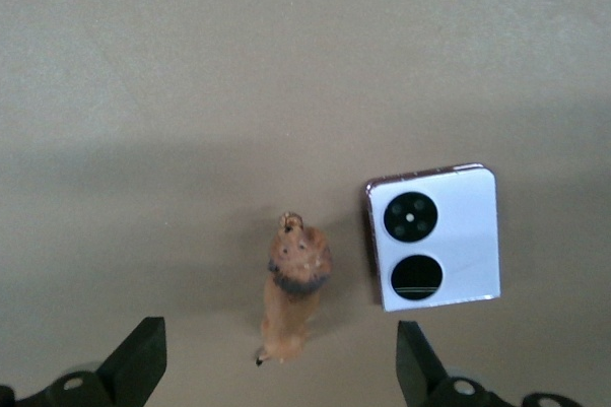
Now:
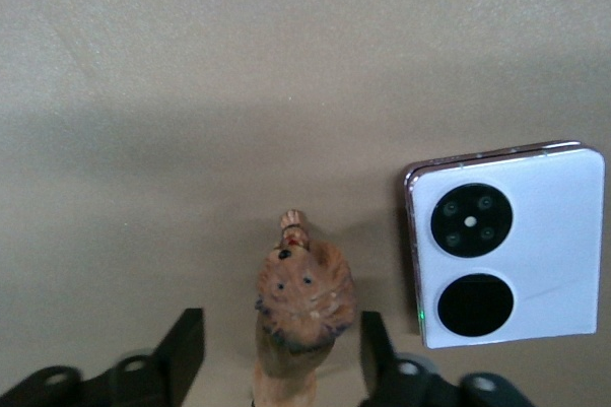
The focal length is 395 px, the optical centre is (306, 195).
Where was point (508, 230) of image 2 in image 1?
[435, 224]
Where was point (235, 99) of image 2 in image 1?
[250, 135]
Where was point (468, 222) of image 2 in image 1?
[408, 218]
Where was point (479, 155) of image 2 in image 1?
[415, 173]
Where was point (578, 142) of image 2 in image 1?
[479, 164]
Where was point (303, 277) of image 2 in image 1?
[300, 245]
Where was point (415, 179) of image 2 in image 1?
[373, 189]
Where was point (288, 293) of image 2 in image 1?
[290, 255]
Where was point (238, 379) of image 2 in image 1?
[245, 344]
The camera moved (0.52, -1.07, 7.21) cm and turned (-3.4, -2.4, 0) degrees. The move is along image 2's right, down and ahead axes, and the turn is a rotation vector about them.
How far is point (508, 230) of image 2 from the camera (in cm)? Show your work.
In image 1: (435, 224)
Lens distortion: small
Corrected for the turn = (435, 224) rotated by (3.4, 2.4, 0) degrees = (453, 201)
Disparity in x = 453 - 508 = -55 px
Pixels from centre = 453 - 306 = 147 px
Depth = (focal length · move right - pixels from centre · move ahead) / disparity = (395 · 0.52 - 147 · 7.21) / (-55) = (205.4 - 1059.87) / (-55) = -854.47 / (-55) = 15.5 cm
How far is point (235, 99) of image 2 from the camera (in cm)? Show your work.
In image 1: (250, 135)
Lens distortion: small
Corrected for the turn = (250, 135) rotated by (3.4, 2.4, 0) degrees = (266, 111)
Disparity in x = 266 - 235 = 31 px
Pixels from centre = 266 - 306 = -40 px
Depth = (focal length · move right - pixels from centre · move ahead) / disparity = (395 · 0.52 - (-40) · 7.21) / 31 = (205.4 - (-288.4)) / 31 = 493.8 / 31 = 15.9 cm
